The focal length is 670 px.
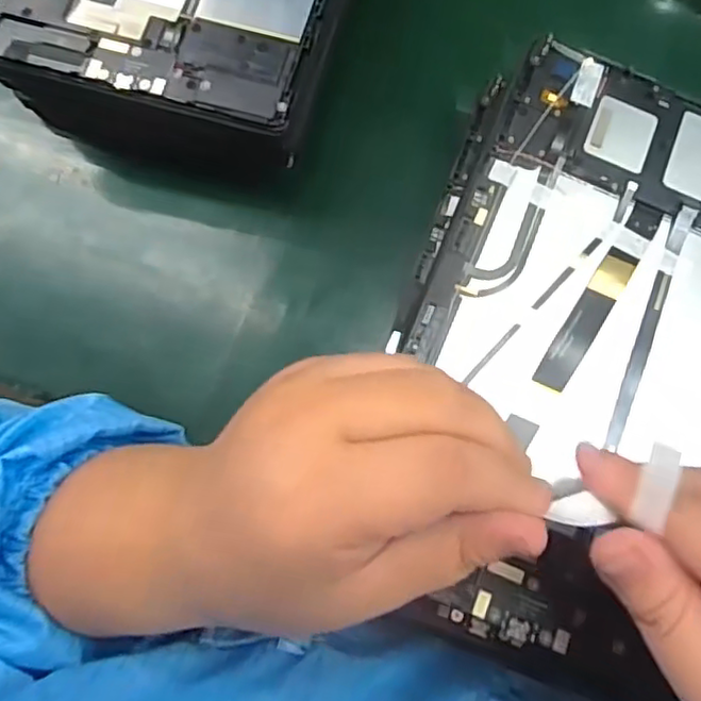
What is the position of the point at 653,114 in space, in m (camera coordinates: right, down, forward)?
(0.135, -0.105, 0.279)

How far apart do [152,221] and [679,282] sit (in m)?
0.268

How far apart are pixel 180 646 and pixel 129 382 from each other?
150mm

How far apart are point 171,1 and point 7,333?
18.8cm

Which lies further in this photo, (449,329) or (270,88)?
(270,88)

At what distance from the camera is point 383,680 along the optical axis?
262 millimetres

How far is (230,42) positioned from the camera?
0.975ft

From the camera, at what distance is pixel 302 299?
0.349 metres

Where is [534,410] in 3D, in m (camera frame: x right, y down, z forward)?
(0.071, 0.023, 0.255)

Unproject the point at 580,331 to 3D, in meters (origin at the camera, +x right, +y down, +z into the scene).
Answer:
(0.092, -0.008, 0.260)

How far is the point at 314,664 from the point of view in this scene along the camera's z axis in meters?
0.248

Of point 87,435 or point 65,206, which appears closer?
point 87,435

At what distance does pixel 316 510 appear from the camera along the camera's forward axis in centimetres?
16.2

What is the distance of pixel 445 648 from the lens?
0.994 ft

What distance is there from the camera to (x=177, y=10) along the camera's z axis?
0.303 metres

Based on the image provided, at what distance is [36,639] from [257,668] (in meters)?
0.070

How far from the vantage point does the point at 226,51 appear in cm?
29.6

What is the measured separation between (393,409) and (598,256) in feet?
0.477

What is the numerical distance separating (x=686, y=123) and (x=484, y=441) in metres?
0.199

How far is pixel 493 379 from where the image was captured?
0.256 metres

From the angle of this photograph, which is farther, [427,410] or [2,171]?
[2,171]

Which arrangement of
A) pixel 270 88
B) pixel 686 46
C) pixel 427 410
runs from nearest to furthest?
pixel 427 410 < pixel 270 88 < pixel 686 46

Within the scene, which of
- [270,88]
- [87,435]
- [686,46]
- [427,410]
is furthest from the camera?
[686,46]
